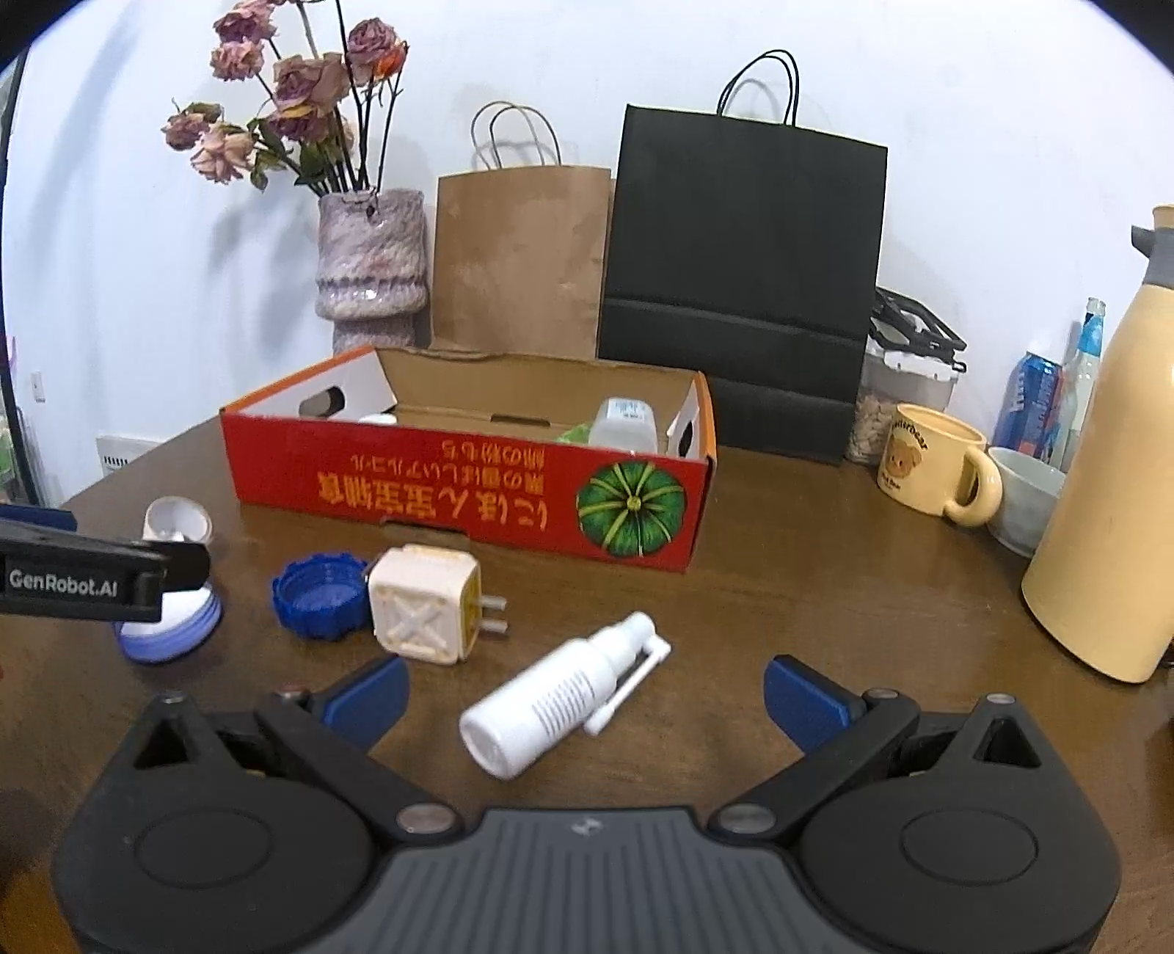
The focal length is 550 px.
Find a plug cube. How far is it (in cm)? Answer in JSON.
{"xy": [422, 606], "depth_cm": 21.7}
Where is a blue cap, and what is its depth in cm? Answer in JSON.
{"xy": [319, 591], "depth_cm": 25.1}
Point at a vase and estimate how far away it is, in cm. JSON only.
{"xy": [370, 265], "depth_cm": 49.4}
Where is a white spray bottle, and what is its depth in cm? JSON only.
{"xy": [558, 698], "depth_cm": 18.9}
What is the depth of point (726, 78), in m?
0.428
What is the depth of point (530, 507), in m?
0.303
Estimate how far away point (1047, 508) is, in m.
0.326
